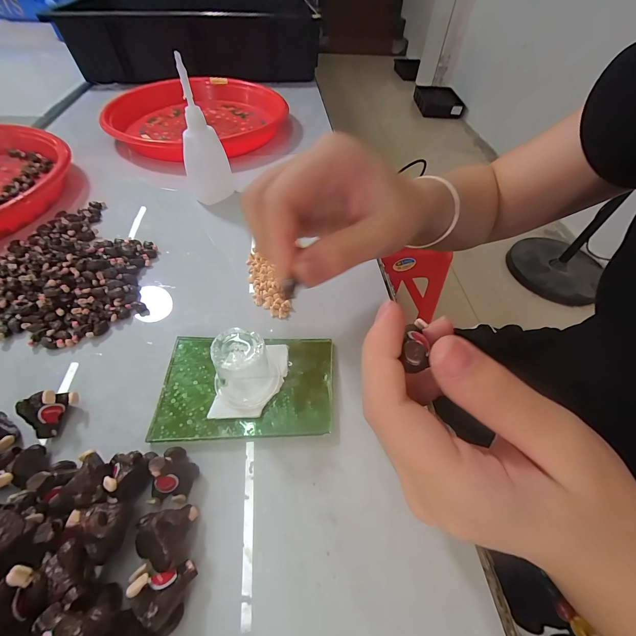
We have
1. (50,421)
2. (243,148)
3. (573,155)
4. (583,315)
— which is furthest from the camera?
(583,315)

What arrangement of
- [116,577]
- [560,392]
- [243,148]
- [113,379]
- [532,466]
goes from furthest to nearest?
[243,148] > [560,392] > [113,379] > [116,577] > [532,466]

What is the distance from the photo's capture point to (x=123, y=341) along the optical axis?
20.5cm

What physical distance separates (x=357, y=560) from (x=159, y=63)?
75.3 cm

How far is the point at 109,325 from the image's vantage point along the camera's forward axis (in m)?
0.210

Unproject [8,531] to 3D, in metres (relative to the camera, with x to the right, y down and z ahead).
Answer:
(-0.122, 0.085, 0.118)

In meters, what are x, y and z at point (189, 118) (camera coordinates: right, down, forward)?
(-0.111, -0.173, 0.258)

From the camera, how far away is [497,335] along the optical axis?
419 mm

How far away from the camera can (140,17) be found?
0.457m

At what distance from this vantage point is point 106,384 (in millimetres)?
187

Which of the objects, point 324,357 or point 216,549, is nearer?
point 216,549

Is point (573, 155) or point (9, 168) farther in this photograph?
point (9, 168)

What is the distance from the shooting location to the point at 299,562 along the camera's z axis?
136 mm

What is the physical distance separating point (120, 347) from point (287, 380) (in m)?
0.118

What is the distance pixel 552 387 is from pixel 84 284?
1.520 feet

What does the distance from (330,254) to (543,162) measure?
240mm

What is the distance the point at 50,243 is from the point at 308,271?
0.817ft

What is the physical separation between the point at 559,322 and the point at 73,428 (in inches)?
61.70

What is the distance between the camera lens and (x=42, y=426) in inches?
6.27

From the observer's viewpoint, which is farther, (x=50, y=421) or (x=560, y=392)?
(x=560, y=392)

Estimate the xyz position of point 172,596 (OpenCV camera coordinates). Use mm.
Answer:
(-57, 110, 117)

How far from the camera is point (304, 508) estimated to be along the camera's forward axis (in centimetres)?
14.9

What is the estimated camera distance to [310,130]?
1.398ft
